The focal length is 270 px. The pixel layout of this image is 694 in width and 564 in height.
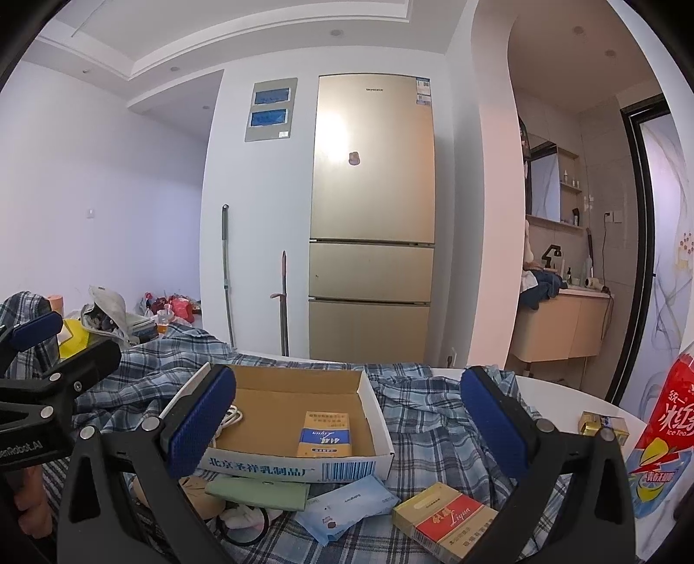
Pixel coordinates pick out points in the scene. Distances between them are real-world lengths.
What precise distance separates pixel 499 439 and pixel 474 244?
51.73 inches

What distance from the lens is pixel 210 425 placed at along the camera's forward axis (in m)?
0.077

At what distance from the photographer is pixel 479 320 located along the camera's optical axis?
1.162 metres

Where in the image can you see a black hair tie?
[241,527]

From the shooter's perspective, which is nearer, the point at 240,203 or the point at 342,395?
the point at 342,395

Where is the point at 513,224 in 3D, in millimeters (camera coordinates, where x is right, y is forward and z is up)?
(799, 1065, 311)

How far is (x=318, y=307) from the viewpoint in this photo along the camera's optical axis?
113.3 centimetres

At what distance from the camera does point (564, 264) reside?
138.1 cm

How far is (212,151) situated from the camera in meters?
1.550

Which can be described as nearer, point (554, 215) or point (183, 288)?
point (554, 215)

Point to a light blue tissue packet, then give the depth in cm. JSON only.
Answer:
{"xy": [347, 506], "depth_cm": 15.6}

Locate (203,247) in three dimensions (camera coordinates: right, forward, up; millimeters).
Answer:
(-1002, 1675, 301)

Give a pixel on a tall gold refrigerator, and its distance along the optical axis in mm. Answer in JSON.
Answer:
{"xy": [373, 217], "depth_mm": 1056}

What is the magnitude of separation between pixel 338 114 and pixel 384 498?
1247mm

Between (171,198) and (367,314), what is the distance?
300.0 cm

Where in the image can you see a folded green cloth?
(258, 495)

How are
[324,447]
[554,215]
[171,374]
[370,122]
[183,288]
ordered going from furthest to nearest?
1. [183,288]
2. [554,215]
3. [370,122]
4. [171,374]
5. [324,447]

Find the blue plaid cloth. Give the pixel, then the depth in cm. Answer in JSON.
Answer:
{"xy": [417, 427], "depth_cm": 30.1}

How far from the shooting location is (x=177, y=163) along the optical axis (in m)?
2.611

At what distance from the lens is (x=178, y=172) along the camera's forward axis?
8.736ft

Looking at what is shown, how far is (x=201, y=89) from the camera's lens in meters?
1.682

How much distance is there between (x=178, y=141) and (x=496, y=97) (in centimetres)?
342.7

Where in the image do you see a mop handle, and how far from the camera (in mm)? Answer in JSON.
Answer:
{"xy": [226, 273], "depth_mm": 1684}
